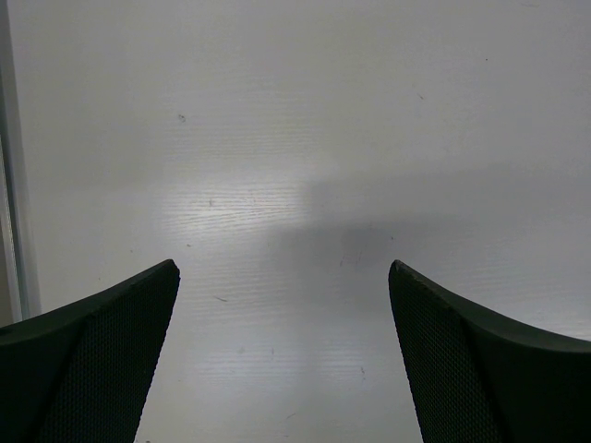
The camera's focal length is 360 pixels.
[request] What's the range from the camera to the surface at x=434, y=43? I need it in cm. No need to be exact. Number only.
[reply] 32
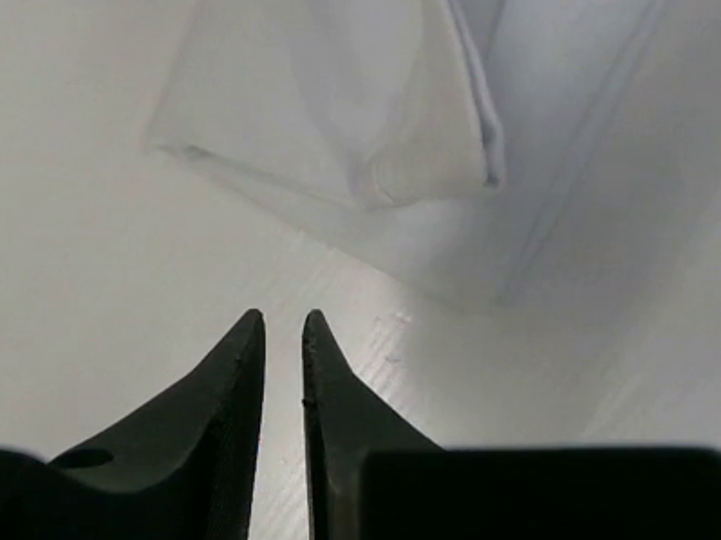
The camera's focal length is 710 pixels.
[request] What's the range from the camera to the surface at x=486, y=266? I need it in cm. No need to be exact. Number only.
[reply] 29
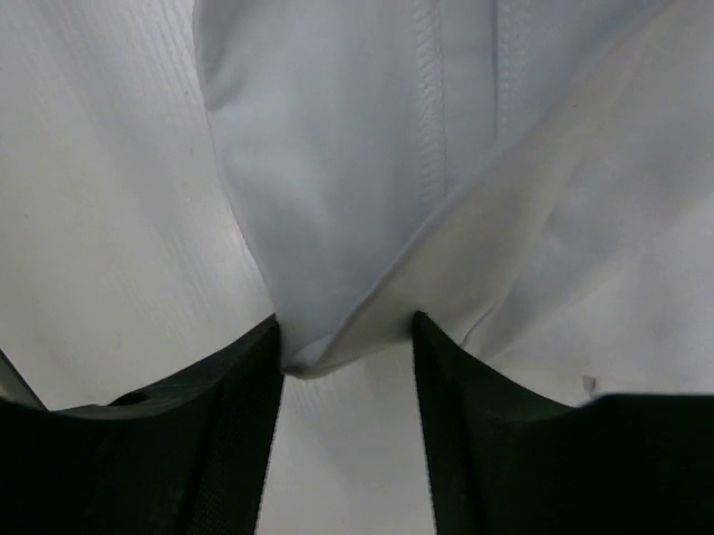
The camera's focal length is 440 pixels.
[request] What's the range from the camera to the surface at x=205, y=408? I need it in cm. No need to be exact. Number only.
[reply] 8
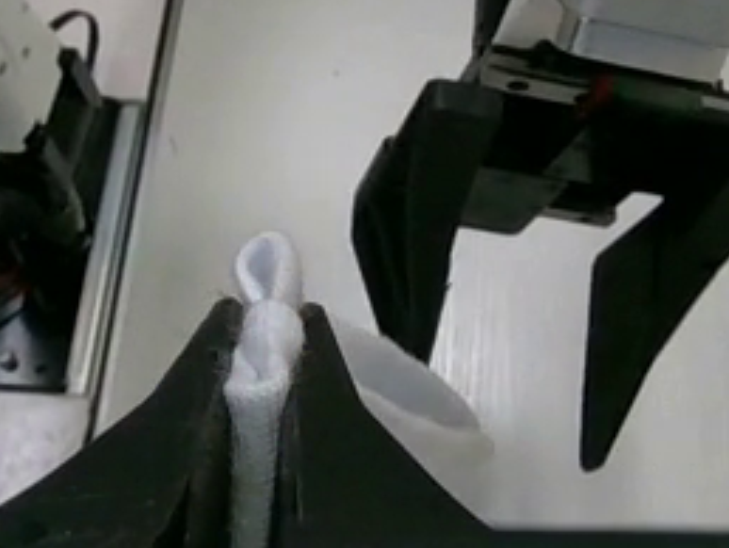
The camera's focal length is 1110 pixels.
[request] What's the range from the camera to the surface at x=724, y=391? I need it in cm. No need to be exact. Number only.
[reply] 63
